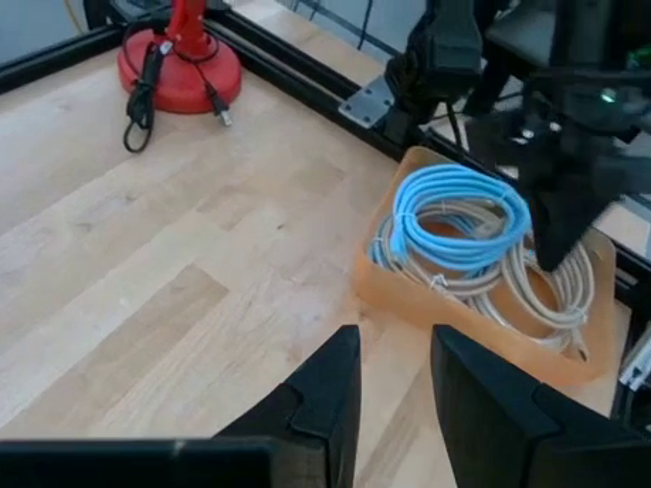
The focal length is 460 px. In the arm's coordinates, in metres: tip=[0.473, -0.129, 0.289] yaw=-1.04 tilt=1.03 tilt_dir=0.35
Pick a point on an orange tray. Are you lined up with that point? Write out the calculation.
Orange tray: at (386, 290)
Where the gripper would land if lowered vertically: below the picture
Offset right in the picture ≈ 0.103 m
Offset up in the picture ≈ 0.199 m
Picture right, in the arm's axes = (cos(yaw), sin(yaw)) = (cos(-1.04), sin(-1.04)) = (0.506, -0.862)
Picture up, in the arm's axes = (-sin(yaw), cos(yaw)) = (0.862, 0.506)
Move = offset right × picture right + offset up × picture up = 0.103 × (0.506, -0.862) + 0.199 × (0.862, 0.506) = (0.224, 0.012) m
New position = tip + move = (0.473, -0.129) + (0.224, 0.012) = (0.697, -0.117) m
Distance to move = √(0.224² + 0.012²) = 0.224 m
Lined up (within 0.02 m)? 0.224 ≥ 0.02, so no
